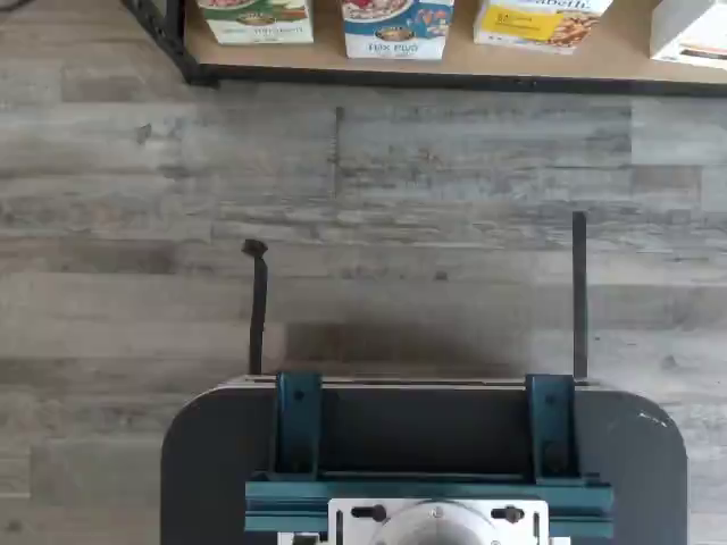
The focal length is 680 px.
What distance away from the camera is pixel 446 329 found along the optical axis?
980 millimetres

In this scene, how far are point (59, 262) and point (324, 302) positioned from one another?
38.6 cm

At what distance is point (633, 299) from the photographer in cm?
97.6

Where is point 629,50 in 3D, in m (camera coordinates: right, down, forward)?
(0.338, -0.309, 0.908)

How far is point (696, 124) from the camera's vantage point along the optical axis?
978 mm

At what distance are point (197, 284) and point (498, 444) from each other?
1.720 feet

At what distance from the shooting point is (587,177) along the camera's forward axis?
979 mm

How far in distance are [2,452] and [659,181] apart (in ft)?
3.329

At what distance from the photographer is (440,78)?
0.936 meters

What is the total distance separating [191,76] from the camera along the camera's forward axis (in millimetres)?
956

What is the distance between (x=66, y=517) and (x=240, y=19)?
0.726 metres

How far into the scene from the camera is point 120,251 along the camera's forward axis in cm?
99.3

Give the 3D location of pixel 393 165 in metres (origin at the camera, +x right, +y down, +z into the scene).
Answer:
(0.029, -0.173, 0.985)

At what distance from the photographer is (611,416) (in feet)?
2.155

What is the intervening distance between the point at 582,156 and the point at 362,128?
1.034 feet

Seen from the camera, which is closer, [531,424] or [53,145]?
[531,424]

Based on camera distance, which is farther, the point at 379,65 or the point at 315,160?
the point at 315,160

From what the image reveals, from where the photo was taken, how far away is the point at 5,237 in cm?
99.6

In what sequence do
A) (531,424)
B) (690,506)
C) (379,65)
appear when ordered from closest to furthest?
(531,424) → (379,65) → (690,506)

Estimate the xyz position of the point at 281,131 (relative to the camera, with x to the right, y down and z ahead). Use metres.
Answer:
(-0.133, -0.222, 0.990)

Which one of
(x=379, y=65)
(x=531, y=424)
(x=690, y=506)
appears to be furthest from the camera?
(x=690, y=506)

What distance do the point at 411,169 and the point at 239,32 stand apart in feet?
0.968

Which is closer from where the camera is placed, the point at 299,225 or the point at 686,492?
the point at 686,492
